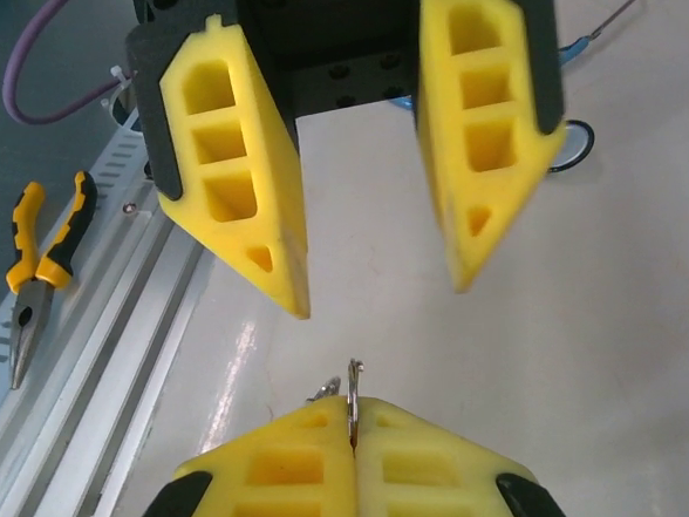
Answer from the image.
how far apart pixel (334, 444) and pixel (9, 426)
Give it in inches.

It's about 10.4 in.

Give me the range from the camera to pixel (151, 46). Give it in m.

Estimated at 0.099 m.

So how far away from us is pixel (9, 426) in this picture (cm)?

It's roughly 25.3 cm from the lens.

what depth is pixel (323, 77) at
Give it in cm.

About 13.8 cm.

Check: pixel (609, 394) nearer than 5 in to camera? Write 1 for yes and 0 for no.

0

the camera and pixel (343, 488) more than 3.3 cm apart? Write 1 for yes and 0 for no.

1

